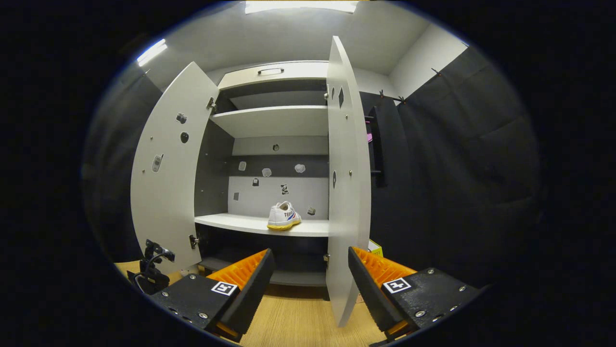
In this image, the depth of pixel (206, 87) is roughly 397 mm.
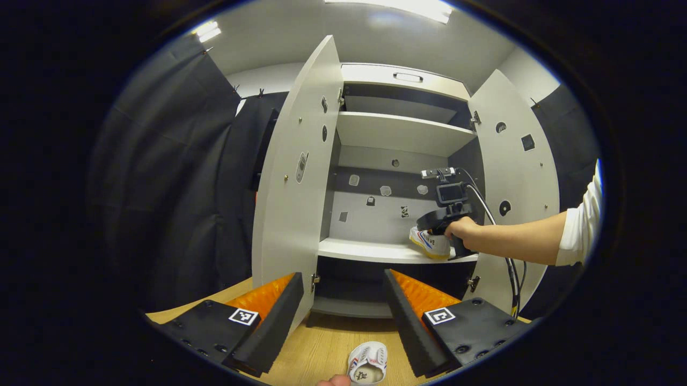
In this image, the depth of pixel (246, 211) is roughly 948 mm.
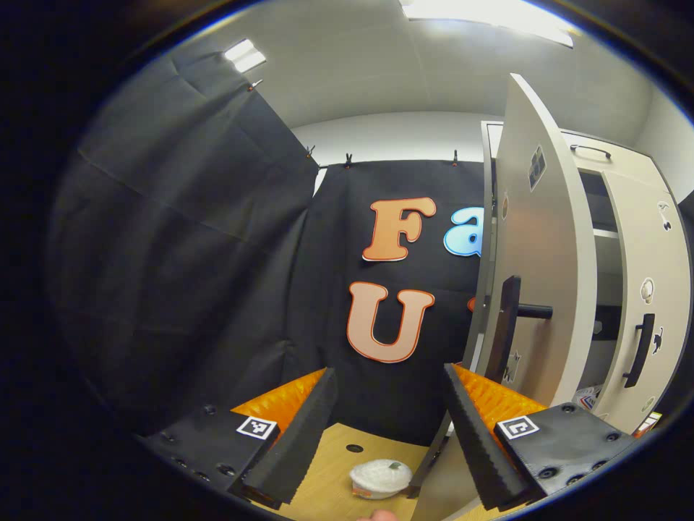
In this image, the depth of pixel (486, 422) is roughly 62 mm.
